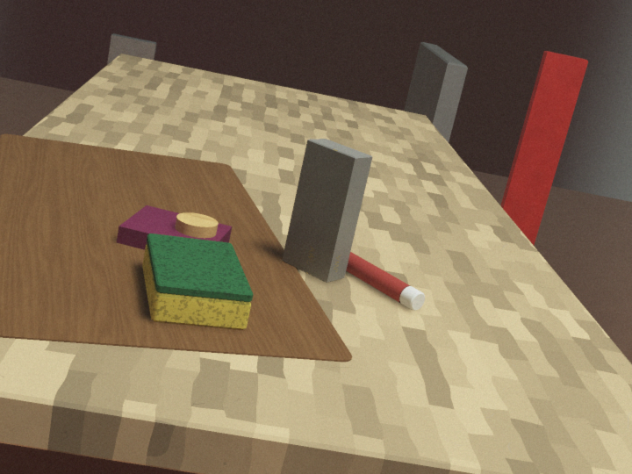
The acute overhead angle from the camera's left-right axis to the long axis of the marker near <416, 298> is 50 degrees.
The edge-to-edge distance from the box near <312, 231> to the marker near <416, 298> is 0.4 inches.
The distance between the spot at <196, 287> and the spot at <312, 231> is 6.2 inches.
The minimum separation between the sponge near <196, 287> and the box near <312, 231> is 2.7 inches.
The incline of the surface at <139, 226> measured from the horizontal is 1 degree.
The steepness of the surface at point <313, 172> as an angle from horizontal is 90 degrees.
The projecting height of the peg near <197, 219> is 0.3 inches.
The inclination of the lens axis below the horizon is 17 degrees.
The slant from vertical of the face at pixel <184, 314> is 0 degrees.
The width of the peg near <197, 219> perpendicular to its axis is 1.2 inches.
